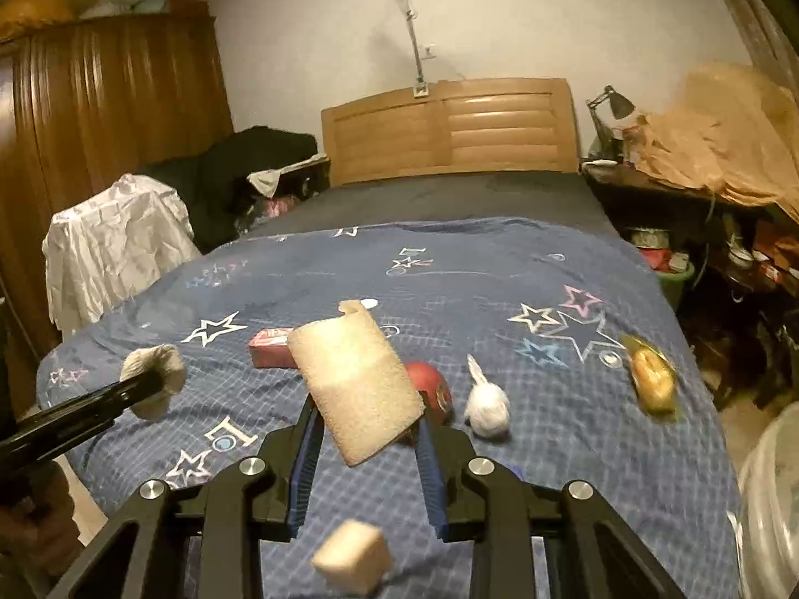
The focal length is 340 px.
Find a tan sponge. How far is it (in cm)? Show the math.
Pixel: (356, 381)
Endpoints: (324, 319), (390, 443)
Span in the image = sqrt((390 - 324)**2 + (443 - 319)**2) = 140 px
True span ~ 4.7 cm
Distance from the camera = focal length * true span / span in the image = 340 * 4.7 / 140 = 11.4 cm
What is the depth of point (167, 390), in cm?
23.8
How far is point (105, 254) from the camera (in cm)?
115.4
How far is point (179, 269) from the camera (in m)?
1.135
